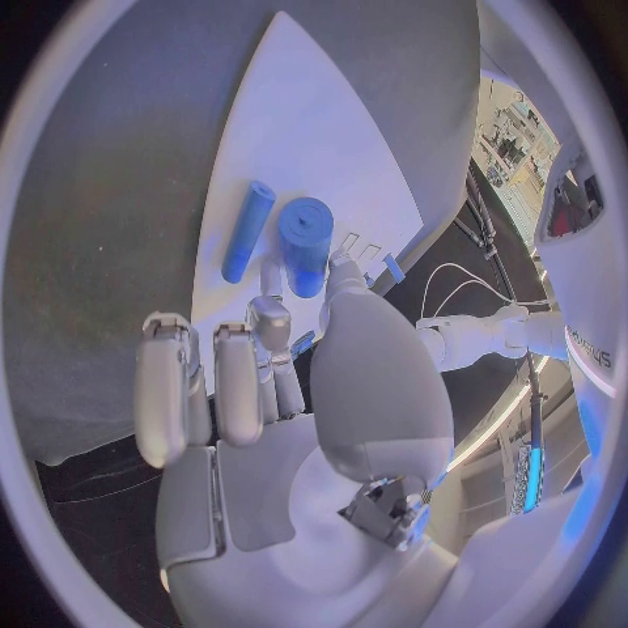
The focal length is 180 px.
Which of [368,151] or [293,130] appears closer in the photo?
[293,130]

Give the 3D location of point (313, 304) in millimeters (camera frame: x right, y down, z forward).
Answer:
(8, -11, 260)

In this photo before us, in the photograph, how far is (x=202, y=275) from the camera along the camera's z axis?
0.327 feet

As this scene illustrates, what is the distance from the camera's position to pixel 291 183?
3.50 inches

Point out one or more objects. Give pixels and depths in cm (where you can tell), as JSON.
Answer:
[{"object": "thick blue cylinder", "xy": [304, 242]}, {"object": "thin blue rod", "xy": [247, 230], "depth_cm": 8.1}, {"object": "board", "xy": [327, 118], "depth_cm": 6.9}]

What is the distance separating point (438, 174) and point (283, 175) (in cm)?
24.9

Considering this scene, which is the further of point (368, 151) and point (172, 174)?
point (368, 151)

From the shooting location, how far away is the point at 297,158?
0.260ft

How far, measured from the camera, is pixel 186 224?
0.07 m

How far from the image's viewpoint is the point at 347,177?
0.11 m

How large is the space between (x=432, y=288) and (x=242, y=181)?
2.645ft

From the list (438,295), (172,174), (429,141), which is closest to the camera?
(172,174)

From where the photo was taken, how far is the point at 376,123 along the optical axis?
84mm

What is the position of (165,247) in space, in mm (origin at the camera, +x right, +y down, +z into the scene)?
(-75, -28, 73)

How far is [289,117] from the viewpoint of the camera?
0.197 feet

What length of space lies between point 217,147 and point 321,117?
1.99 inches

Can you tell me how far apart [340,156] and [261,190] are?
0.182ft

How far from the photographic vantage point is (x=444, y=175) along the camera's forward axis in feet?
0.64
